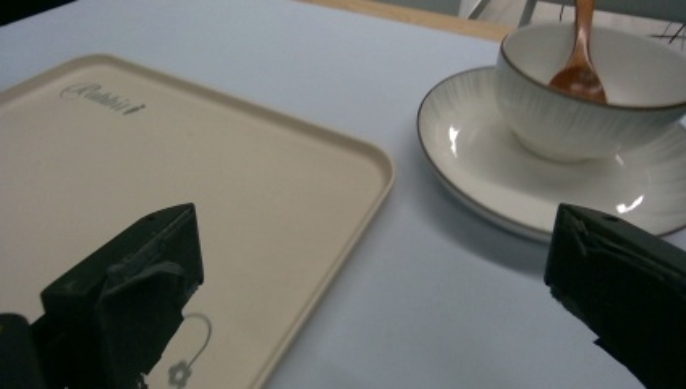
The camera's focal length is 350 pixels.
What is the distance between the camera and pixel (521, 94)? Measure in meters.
0.218 meters.
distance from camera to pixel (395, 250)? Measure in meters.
0.219 meters.
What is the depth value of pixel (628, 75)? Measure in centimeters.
25.1 centimeters.
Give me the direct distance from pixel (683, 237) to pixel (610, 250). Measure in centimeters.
21.8 centimeters.
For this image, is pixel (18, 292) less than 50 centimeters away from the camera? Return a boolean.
True
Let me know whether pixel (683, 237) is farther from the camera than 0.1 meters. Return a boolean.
True
